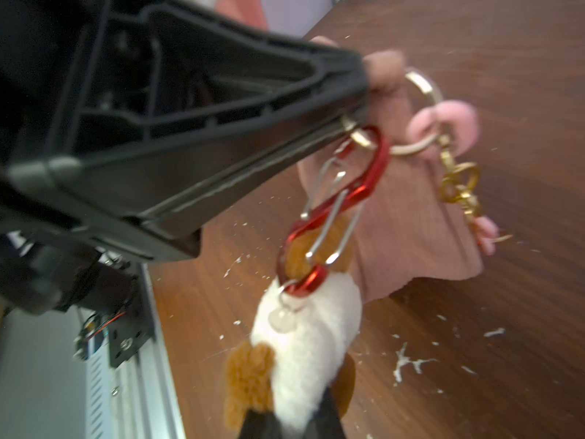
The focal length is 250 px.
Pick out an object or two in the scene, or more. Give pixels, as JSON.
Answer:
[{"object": "bag", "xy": [406, 236]}, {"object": "red clip", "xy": [378, 167]}]

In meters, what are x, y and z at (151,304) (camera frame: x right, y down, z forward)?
(-0.221, 0.125, 0.376)

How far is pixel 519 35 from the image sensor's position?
12.82 inches

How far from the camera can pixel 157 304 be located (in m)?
0.372

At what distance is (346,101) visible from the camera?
70 mm

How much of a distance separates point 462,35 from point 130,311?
0.634 meters

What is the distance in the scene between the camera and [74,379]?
36.2 centimetres

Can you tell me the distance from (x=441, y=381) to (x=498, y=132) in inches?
9.52

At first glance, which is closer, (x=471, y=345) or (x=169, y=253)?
(x=169, y=253)

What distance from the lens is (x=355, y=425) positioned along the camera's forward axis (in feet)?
0.620

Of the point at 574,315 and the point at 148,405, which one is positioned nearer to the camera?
the point at 574,315

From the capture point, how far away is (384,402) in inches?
7.46

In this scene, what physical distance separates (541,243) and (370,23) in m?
0.536

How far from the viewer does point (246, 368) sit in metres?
0.070

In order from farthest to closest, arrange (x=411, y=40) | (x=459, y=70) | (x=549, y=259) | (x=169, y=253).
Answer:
(x=411, y=40), (x=459, y=70), (x=549, y=259), (x=169, y=253)

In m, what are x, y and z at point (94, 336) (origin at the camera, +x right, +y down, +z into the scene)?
(-0.323, 0.177, 0.387)

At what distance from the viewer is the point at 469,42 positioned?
362 millimetres

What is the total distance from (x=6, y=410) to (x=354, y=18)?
98.9cm
